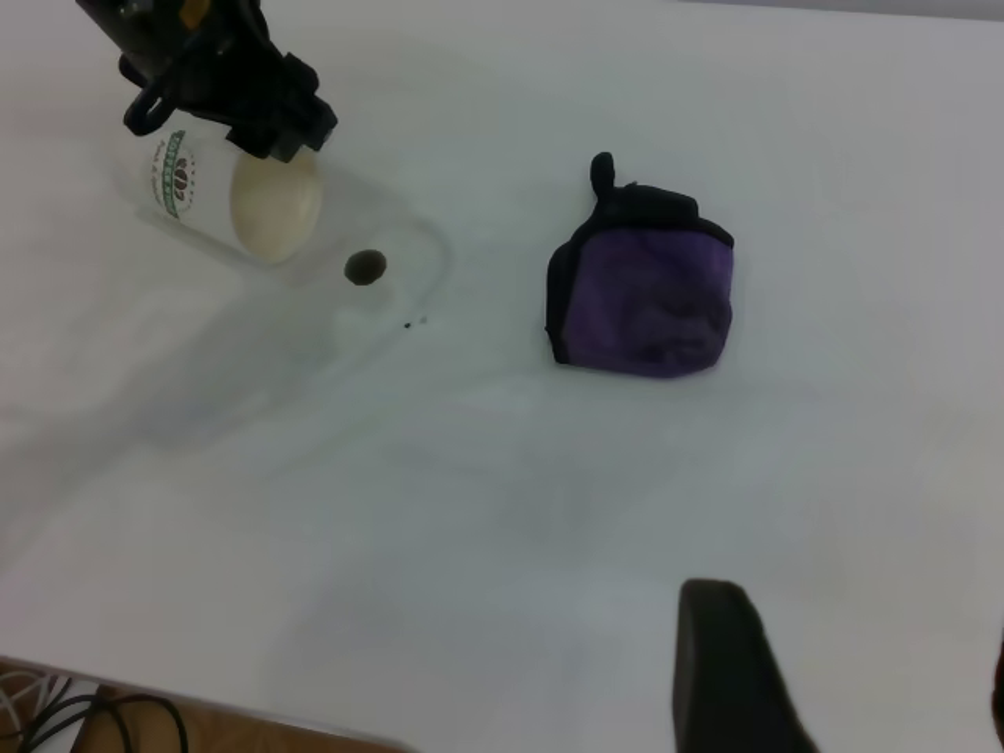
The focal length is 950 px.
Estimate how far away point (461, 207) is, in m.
0.654
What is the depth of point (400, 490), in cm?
53.8
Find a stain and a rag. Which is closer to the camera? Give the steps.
Stain: at (366, 269), depth ~ 63.2 cm
Rag: at (642, 291), depth ~ 57.1 cm
Depths: 57.1 < 63.2
Closer: rag
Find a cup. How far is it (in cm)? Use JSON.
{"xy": [236, 182], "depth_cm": 59.9}
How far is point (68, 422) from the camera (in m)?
0.584
